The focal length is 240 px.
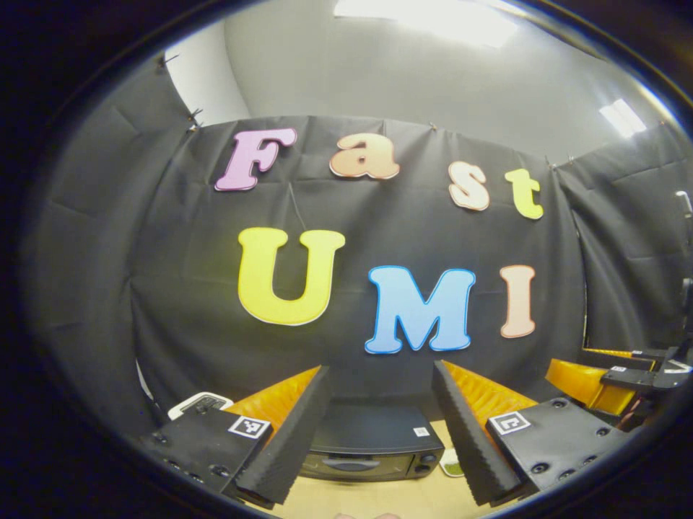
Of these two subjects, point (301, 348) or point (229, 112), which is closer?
point (301, 348)

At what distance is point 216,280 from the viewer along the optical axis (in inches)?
27.62

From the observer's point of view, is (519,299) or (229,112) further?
(229,112)

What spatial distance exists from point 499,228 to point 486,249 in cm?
12.9

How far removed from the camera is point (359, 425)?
392 millimetres

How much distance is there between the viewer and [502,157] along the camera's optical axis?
831 millimetres

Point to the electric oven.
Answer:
[375, 447]

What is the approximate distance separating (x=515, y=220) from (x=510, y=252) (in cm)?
17.1

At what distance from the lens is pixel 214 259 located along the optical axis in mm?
717

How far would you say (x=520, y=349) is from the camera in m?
0.653

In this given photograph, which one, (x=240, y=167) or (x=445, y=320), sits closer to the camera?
(x=445, y=320)

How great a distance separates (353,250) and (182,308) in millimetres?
669

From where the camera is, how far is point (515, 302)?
68.2 cm

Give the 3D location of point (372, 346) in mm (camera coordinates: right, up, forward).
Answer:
(76, -308, 671)

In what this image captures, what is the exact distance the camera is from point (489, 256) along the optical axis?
2.404 feet

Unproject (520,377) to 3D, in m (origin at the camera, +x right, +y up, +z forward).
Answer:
(0.705, -0.565, 0.633)

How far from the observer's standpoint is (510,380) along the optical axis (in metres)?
0.634

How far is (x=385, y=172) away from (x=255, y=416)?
34.44 inches
